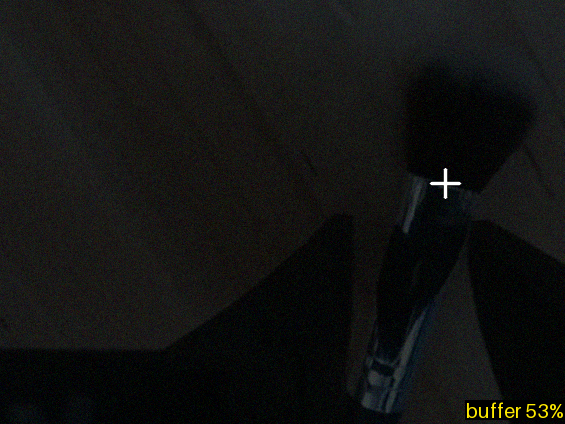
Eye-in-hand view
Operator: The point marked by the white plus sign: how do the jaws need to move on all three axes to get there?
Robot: right 0.2 in, up 0.5 in, back 0.2 in
